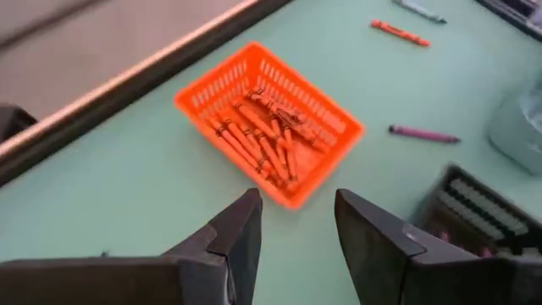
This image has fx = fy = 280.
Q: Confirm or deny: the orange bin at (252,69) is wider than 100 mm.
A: Yes.
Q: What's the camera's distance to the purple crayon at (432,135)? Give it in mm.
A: 339 mm.
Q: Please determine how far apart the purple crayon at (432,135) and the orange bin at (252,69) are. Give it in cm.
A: 23.5 cm.
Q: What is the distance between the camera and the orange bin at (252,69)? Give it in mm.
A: 315 mm.
